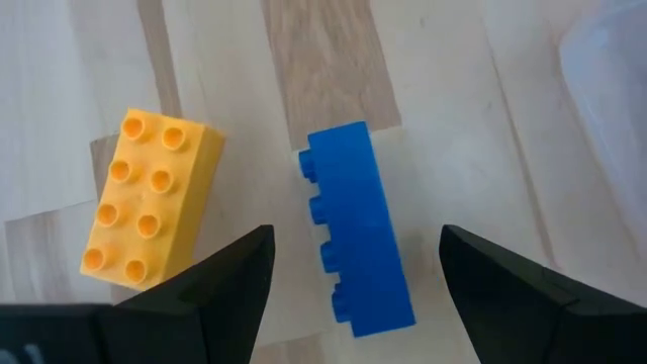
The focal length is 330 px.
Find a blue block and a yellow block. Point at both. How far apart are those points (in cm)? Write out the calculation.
Blue block: pixel (358, 243), depth ≈ 10.1 cm
Yellow block: pixel (150, 197), depth ≈ 11.7 cm
Offset across the image ≈ 7.4 cm
Depth offset = 11.7 − 10.1 = 1.6 cm
Total distance = √(offset across the image² + depth offset²) = √(7.4² + 1.6²) = 7.6 cm
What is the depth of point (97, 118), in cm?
14.3
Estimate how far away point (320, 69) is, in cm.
13.8
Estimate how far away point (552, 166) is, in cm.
12.7
